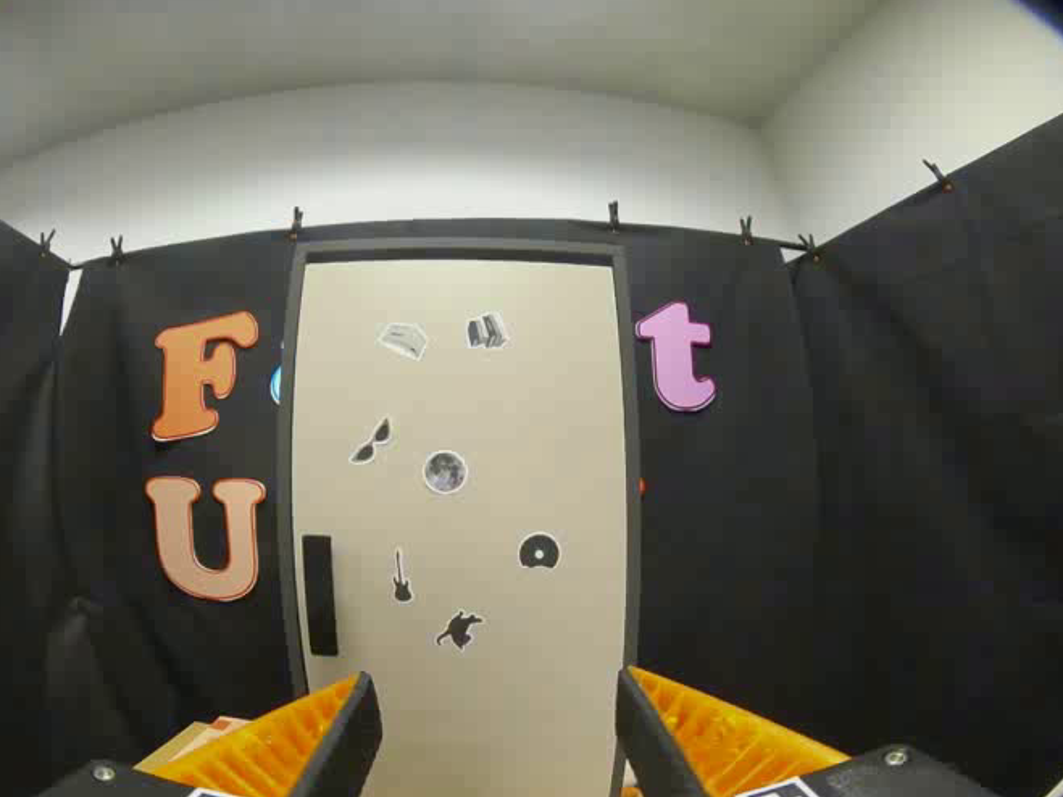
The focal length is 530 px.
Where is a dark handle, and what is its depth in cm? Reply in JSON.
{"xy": [320, 592], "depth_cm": 48.9}
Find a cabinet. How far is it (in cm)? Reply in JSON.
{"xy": [460, 538], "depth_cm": 51.9}
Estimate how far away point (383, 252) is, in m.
0.533
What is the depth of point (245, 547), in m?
0.984
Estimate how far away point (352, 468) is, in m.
0.513
